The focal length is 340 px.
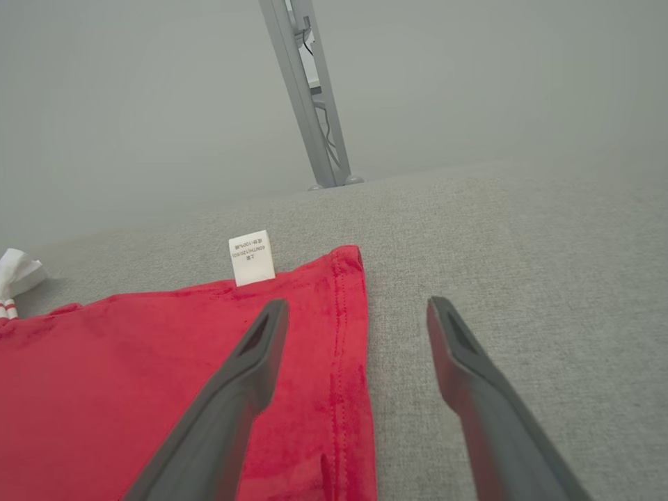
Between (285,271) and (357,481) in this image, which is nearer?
(357,481)

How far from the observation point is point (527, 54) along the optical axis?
1.724 ft

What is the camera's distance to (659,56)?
1.633 feet

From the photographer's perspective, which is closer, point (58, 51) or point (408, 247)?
point (408, 247)

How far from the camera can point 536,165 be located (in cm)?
30.0

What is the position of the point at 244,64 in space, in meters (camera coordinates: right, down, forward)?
(-0.143, -0.298, 0.580)

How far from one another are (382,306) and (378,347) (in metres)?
0.03

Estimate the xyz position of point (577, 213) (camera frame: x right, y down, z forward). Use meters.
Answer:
(0.161, -0.025, 0.219)

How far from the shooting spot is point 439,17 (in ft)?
1.69

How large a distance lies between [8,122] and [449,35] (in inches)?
31.62

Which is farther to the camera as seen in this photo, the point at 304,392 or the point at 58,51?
the point at 58,51

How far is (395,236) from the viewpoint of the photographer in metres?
0.24

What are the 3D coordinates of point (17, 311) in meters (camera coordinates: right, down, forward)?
(-0.258, 0.050, 0.282)

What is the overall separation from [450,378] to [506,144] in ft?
2.08

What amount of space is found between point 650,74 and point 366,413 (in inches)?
27.73

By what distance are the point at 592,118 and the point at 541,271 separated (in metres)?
0.55

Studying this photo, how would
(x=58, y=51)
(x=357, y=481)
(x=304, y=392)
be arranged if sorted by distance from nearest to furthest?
(x=357, y=481), (x=304, y=392), (x=58, y=51)

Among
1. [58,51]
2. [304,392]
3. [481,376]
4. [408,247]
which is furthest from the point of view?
[58,51]

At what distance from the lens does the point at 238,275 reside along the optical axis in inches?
8.49

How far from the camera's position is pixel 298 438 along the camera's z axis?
0.13m

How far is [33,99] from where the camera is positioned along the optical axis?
25.32 inches

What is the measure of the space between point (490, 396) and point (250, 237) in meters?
0.18

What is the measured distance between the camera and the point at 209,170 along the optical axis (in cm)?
69.0
